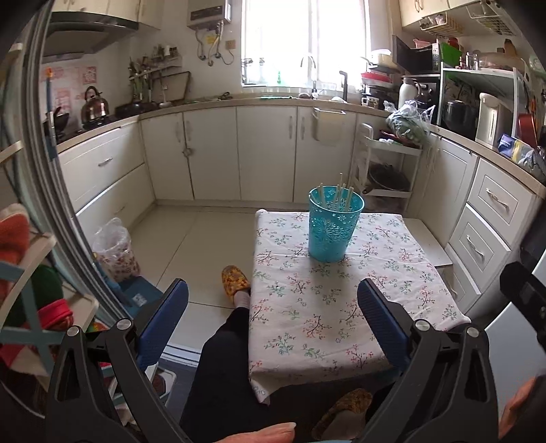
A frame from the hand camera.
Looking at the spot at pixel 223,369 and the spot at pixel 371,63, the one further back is the spot at pixel 371,63.
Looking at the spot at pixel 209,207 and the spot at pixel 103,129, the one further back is the spot at pixel 209,207.
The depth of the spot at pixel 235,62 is 136 cm.
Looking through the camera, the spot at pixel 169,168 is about 137 cm away.
